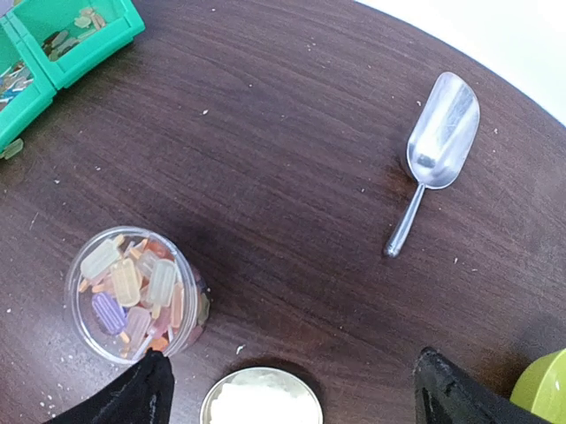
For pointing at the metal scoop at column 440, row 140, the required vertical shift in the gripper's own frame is up.
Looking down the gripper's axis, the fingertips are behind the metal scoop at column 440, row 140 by 17.0 centimeters.
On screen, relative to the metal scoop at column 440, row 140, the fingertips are lower.
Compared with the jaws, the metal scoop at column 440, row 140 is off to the right.
